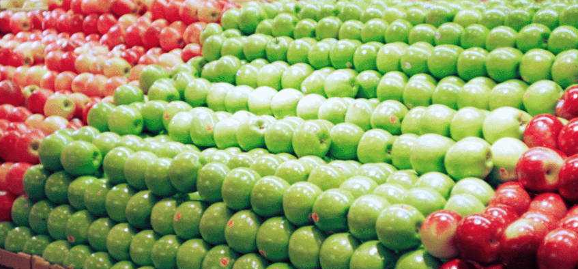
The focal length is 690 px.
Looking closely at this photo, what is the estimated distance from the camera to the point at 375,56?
2446 millimetres

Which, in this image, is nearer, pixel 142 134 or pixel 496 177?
pixel 496 177

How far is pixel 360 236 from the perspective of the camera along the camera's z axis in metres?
1.82

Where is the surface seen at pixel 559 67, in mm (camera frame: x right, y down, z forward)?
(781, -194, 1971)

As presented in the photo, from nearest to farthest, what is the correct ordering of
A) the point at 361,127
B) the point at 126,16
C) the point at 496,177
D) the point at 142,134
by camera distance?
the point at 496,177
the point at 361,127
the point at 142,134
the point at 126,16

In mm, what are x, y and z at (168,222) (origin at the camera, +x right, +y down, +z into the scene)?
(-380, 279, 2206)

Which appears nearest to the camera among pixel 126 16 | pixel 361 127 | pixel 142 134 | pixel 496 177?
pixel 496 177

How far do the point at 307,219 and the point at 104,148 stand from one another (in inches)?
36.4

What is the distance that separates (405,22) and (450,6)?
192 mm

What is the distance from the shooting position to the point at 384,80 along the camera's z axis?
232 cm

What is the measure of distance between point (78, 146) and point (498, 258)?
1.53m

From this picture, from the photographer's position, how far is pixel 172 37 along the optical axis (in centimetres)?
326

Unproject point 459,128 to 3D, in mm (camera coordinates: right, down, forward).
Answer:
(501, -19, 2014)

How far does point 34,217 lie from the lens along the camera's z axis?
8.38ft

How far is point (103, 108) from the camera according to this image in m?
2.70

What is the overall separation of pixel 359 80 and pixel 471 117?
1.75ft

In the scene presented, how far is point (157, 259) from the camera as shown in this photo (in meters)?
2.16

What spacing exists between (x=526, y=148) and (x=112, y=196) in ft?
4.38

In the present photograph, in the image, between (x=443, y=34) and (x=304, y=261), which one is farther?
(x=443, y=34)

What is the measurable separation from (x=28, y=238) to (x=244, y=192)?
989 millimetres

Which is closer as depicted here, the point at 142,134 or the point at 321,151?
the point at 321,151

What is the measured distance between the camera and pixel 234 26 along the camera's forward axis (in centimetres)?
300

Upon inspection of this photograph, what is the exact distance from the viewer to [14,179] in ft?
8.81
